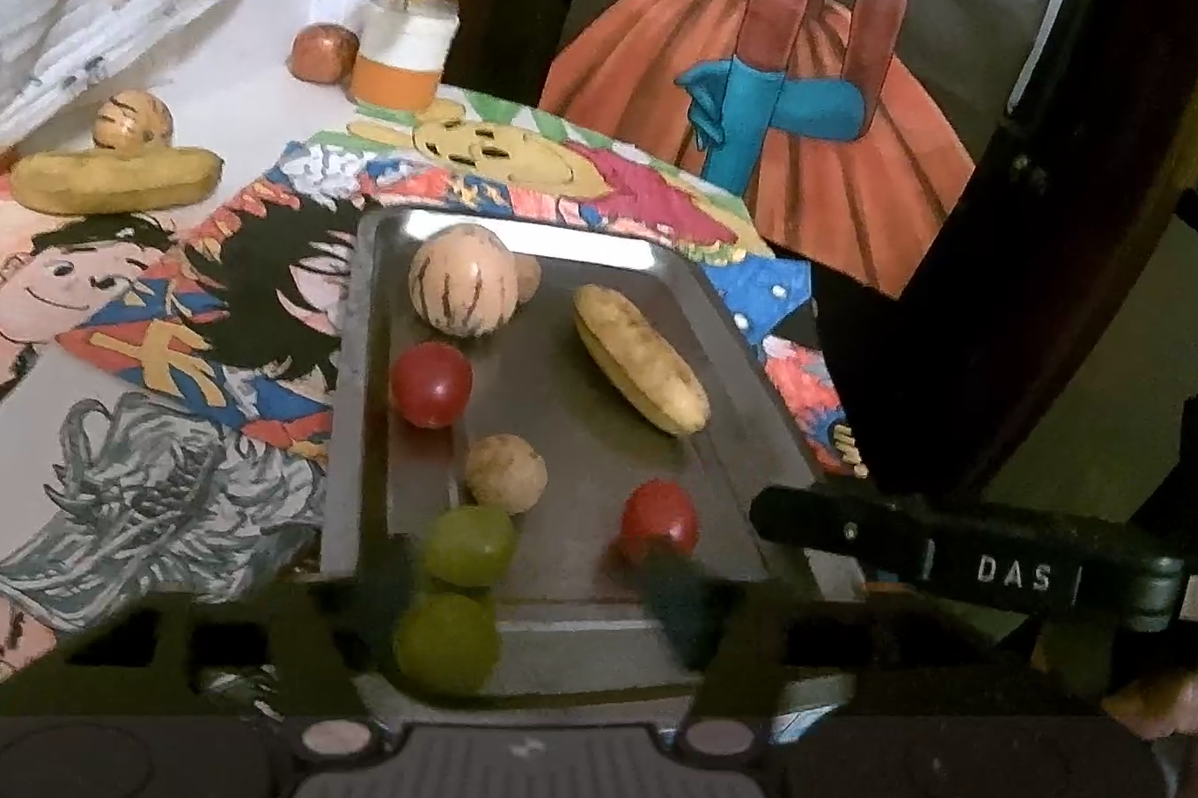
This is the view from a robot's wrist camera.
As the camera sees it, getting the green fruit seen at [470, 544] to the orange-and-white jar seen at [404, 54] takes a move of 3.4 inches left, 12.7 inches up and 11.7 inches forward.
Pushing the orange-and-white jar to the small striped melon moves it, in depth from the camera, closer
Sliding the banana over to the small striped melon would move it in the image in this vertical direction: up.
